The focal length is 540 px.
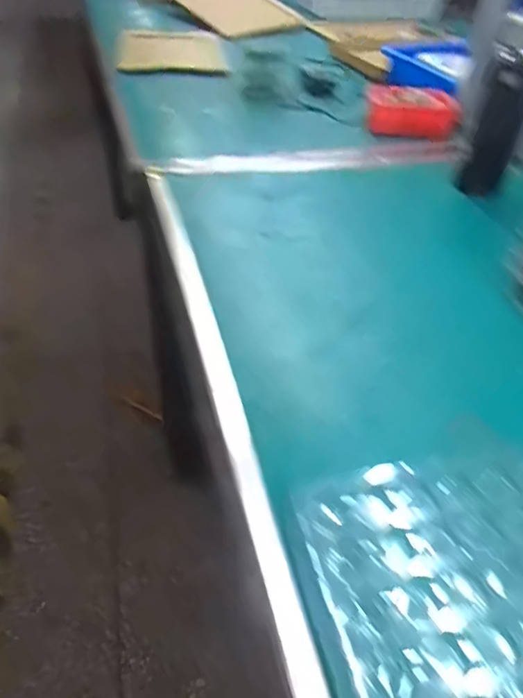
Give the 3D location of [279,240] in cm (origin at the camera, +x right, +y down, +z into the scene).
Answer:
(2.2, -12.9, 64.3)

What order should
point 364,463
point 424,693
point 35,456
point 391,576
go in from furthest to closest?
point 35,456 → point 364,463 → point 391,576 → point 424,693

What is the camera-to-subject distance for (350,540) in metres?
0.36

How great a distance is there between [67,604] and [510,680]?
0.92 meters

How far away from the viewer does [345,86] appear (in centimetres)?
114.3

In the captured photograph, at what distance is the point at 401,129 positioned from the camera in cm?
97.8

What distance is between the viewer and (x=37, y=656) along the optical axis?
0.97 metres

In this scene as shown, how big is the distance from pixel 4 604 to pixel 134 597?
0.24 metres

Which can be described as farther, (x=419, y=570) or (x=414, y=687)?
(x=419, y=570)

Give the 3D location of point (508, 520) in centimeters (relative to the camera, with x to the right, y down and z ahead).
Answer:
(17.6, 12.2, 38.7)

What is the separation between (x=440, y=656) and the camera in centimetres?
31.4

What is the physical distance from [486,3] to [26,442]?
1282 mm

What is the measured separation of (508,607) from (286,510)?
151 millimetres

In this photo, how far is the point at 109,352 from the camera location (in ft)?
5.03

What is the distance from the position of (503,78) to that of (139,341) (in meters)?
1.10

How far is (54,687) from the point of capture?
0.94 metres

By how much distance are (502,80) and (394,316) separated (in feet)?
1.33

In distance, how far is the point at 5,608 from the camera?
100.9 centimetres

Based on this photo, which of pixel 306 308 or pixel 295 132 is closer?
pixel 306 308

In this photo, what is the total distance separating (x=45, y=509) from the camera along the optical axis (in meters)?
1.26

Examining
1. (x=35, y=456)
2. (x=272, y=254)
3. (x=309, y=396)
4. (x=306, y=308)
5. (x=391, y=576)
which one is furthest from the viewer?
(x=35, y=456)

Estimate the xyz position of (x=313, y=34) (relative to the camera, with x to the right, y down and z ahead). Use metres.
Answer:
(0.152, -0.913, 1.569)

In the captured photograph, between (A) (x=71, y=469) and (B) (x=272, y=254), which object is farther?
(A) (x=71, y=469)
